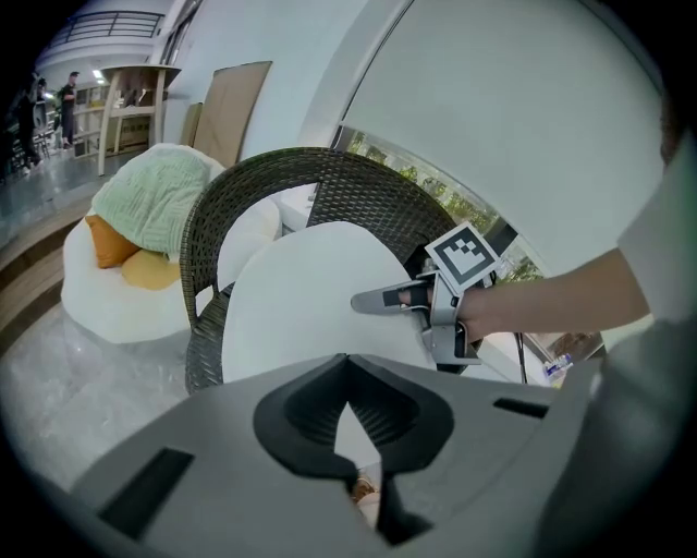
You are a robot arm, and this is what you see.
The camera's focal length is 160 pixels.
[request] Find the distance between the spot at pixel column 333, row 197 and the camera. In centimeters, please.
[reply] 36.7 centimeters.
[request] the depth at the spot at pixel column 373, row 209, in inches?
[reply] The camera is 15.2 inches from the spot at pixel column 373, row 209.
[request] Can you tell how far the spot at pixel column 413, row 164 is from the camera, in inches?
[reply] Its depth is about 28.5 inches.
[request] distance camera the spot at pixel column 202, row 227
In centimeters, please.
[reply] About 20.0 centimeters.
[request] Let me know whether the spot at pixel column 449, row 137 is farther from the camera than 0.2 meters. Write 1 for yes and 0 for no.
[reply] 1
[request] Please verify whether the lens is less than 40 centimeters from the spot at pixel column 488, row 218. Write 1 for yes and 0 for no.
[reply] 0
